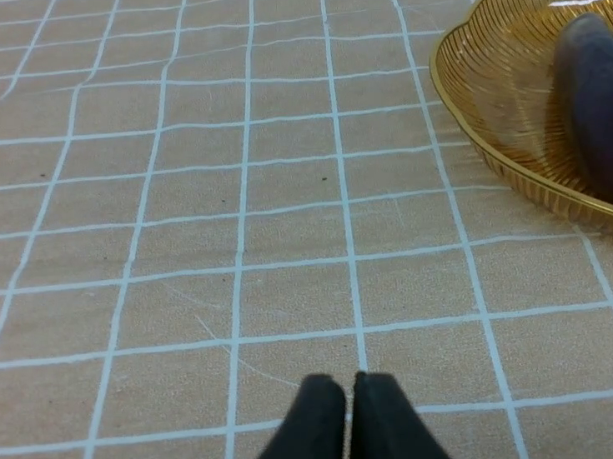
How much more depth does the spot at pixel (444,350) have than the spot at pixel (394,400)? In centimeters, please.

~17.0 cm

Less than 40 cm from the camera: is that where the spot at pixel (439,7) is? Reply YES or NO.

NO

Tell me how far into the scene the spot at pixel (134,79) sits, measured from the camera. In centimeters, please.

~44.9 cm

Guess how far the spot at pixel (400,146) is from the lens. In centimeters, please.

~37.4 cm

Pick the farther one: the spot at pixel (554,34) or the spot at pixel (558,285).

the spot at pixel (554,34)

